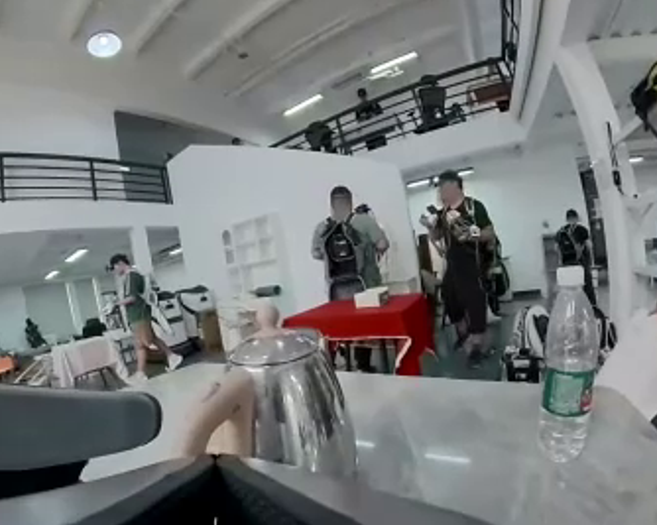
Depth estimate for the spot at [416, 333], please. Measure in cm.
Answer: 172.0cm from the camera.
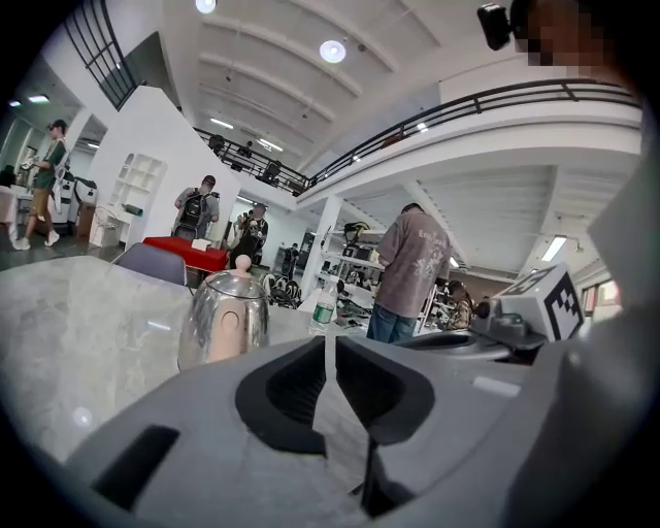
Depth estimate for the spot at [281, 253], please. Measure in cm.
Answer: 555.6cm from the camera.
